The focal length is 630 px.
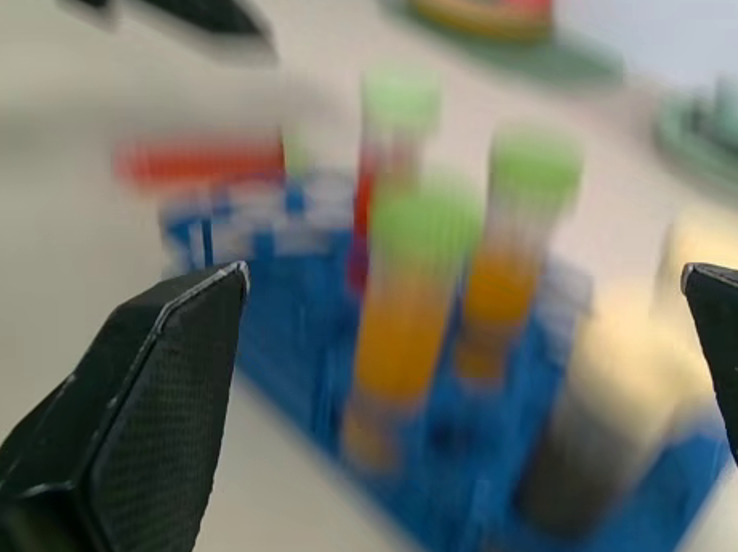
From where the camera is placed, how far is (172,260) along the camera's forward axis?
33.5 centimetres

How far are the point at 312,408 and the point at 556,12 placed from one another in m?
0.724

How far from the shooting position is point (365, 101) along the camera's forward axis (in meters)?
0.255

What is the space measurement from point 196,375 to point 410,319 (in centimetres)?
11.8

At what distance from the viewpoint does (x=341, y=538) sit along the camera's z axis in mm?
229

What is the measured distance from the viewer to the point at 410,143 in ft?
0.840

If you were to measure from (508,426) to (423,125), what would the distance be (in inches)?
4.74

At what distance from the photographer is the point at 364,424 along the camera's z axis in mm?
230

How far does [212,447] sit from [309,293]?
18.0 centimetres

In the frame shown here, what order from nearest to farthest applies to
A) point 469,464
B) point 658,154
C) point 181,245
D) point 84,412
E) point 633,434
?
point 84,412
point 633,434
point 469,464
point 181,245
point 658,154

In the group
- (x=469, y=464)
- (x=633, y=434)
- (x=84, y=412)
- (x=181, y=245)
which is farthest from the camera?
(x=181, y=245)

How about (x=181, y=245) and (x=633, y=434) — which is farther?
(x=181, y=245)

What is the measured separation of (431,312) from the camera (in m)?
0.194

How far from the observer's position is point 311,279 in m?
0.272

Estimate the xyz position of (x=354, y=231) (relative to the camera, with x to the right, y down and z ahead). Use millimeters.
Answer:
(-6, -21, 297)

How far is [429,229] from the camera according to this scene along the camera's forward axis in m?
0.174

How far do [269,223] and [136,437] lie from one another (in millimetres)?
237

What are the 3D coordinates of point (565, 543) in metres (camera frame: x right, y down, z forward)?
(0.058, 0.079, 0.185)

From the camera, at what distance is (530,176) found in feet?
0.698

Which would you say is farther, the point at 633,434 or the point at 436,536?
the point at 436,536

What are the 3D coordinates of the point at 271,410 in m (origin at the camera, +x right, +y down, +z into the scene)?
(-0.040, 0.056, 0.269)

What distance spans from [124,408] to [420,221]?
12.2 cm

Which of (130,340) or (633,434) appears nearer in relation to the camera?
(130,340)
